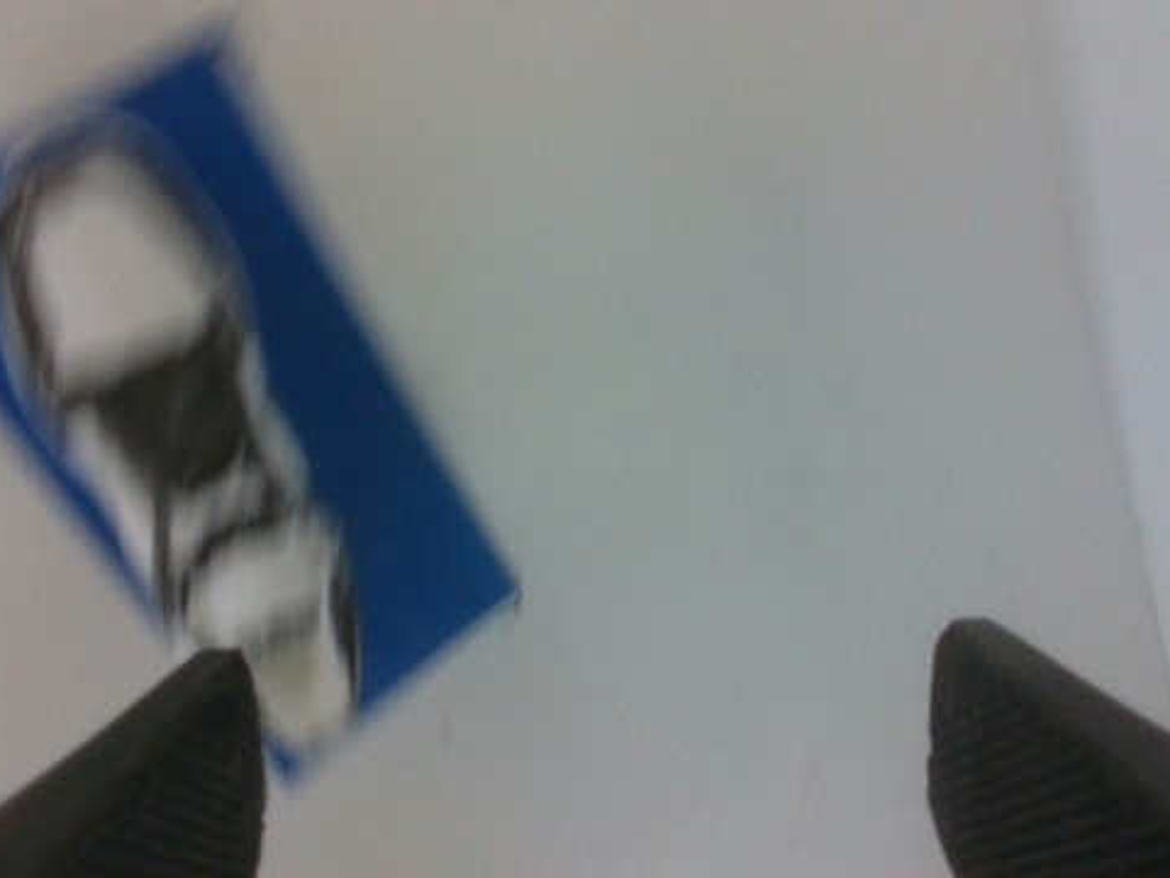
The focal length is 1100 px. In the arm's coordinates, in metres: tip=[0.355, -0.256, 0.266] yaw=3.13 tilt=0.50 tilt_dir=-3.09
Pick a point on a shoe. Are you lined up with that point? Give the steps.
Shoe: pixel (125, 315)
Going straight down, the gripper lands at: (231, 348)
Offset right in the image ≈ -0.022 m
Offset up in the image ≈ 0.012 m
Image right, in the arm's axes = (cos(yaw), sin(yaw)) = (cos(3.13), sin(3.13)) = (-1.000, 0.012)
Image up, in the arm's axes = (-sin(yaw), cos(yaw)) = (-0.012, -1.000)
Move = offset right × image right + offset up × image up = -0.022 × (-1.000, 0.012) + 0.012 × (-0.012, -1.000) = (0.022, -0.012) m
New position = tip + move = (0.355, -0.256) + (0.022, -0.012) = (0.377, -0.268) m
Distance to move = √(0.022² + (-0.012)²) = 0.025 m
Lined up (within 0.02 m)? 0.025 ≥ 0.02, so no
